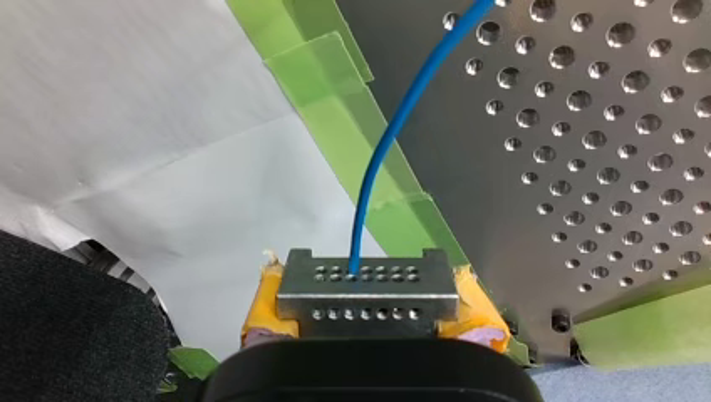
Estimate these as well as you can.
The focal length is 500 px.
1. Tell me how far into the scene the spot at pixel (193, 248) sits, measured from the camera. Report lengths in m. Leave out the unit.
0.355
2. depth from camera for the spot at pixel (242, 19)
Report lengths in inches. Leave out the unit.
8.3
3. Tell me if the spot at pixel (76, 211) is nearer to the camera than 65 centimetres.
Yes
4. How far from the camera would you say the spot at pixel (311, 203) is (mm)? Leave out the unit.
278
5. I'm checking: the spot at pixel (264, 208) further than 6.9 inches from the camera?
Yes
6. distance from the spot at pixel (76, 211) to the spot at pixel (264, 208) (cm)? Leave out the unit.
18.5
